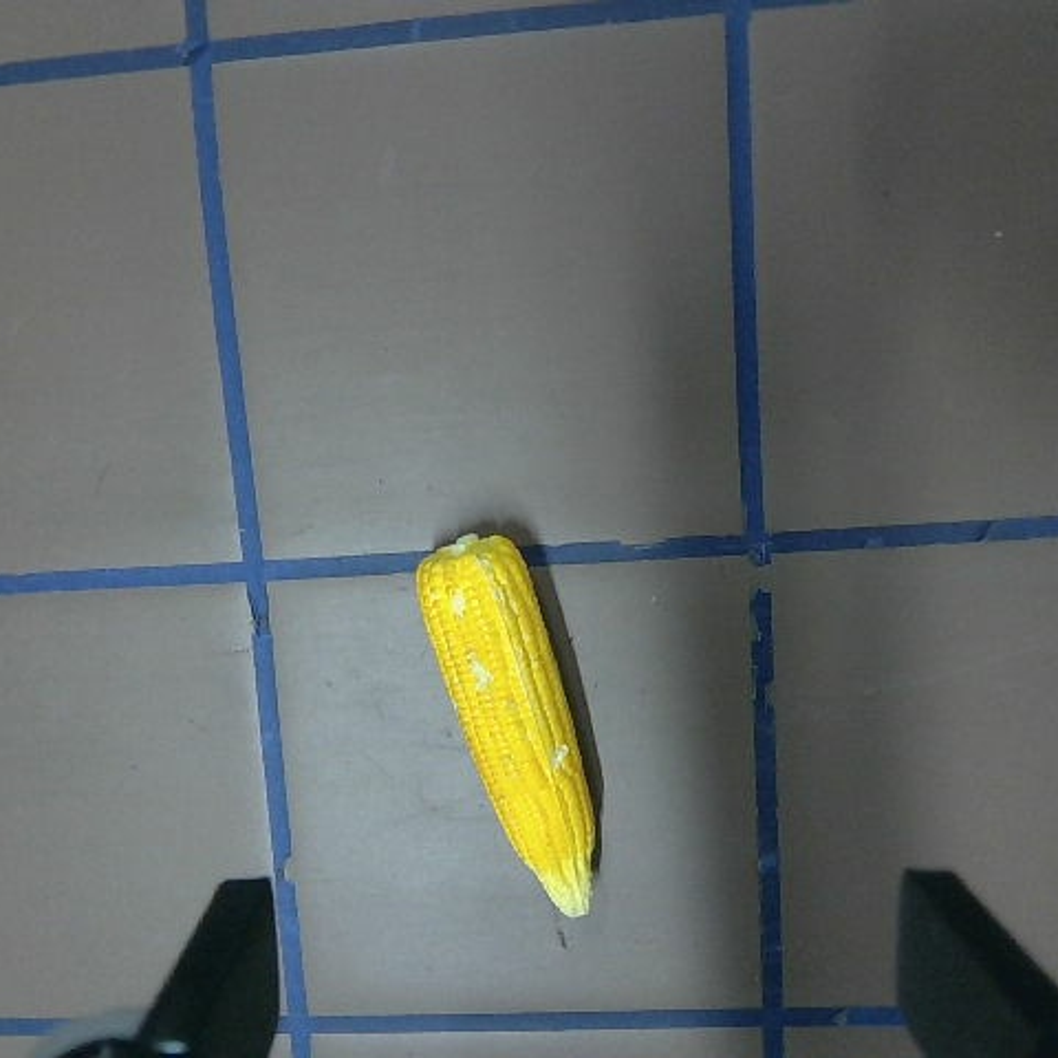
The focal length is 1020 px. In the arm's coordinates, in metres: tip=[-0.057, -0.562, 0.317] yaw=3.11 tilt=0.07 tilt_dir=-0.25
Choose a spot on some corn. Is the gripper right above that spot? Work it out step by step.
Corn: at (512, 717)
Where the gripper would land: (579, 589)
Gap right in the picture ≈ -0.029 m
Gap up in the picture ≈ -0.048 m
Picture right, in the arm's axes = (cos(yaw), sin(yaw)) = (cos(3.11), sin(3.11)) = (-1.000, 0.032)
Picture up, in the arm's axes = (-sin(yaw), cos(yaw)) = (-0.032, -1.000)
Move = gap right × picture right + gap up × picture up = -0.029 × (-1.000, 0.032) + (-0.048) × (-0.032, -1.000) = (0.031, 0.047) m
Target = tip + move = (-0.057, -0.562) + (0.031, 0.047) = (-0.026, -0.515) m
Distance to move = √(0.031² + 0.047²) = 0.056 m
Lined up (within 0.02 m)? 0.056 ≥ 0.02, so no
